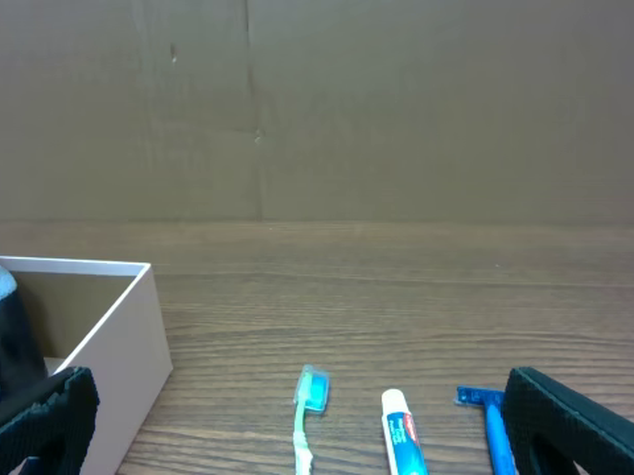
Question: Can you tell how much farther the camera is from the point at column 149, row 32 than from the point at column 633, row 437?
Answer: 0.465 m

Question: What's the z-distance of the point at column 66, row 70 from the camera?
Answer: 0.552 m

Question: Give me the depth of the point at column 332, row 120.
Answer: 0.574 m

